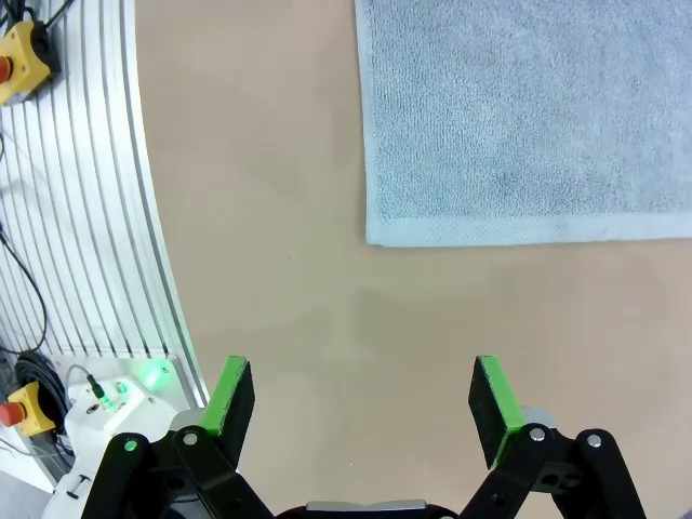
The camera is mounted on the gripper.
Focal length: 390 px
Relative to the camera, the spot at pixel column 12, row 284 is deeper than the spot at pixel column 456, row 336 by 195 millimetres.
The towel located at column 530, row 108 has a depth from the camera of 193 millimetres.
From the camera, the spot at pixel column 406, row 454 is more distant than the spot at pixel column 478, row 132 by 86 millimetres.
Given the spot at pixel column 29, row 363 and the spot at pixel column 443, row 400, the farther one from the lens is the spot at pixel column 29, row 363.
A straight line from the towel located at column 530, row 108 to the spot at pixel column 12, row 284 would be 675 millimetres long.
The distance between the lens and the spot at pixel column 630, row 290 is 223 millimetres.
